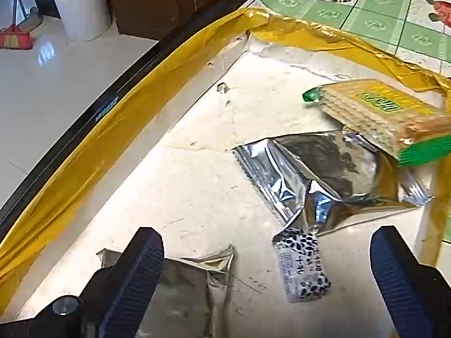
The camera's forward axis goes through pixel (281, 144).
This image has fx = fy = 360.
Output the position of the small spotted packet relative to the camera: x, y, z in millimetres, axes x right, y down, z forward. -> (18, 64, 172)
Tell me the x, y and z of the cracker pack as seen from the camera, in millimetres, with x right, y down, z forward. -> (71, -12, 194)
